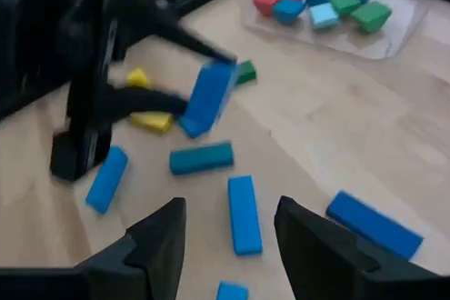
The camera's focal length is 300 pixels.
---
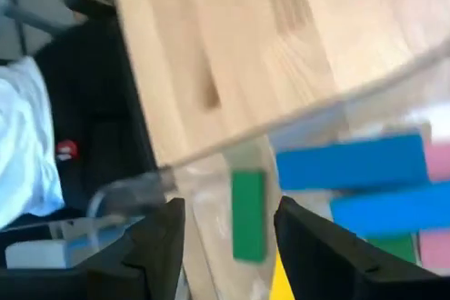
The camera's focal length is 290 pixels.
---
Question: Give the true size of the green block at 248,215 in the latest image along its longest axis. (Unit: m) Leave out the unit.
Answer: 0.076

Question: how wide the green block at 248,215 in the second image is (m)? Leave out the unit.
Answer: 0.027

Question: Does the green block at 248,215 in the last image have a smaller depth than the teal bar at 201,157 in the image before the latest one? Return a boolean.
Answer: true

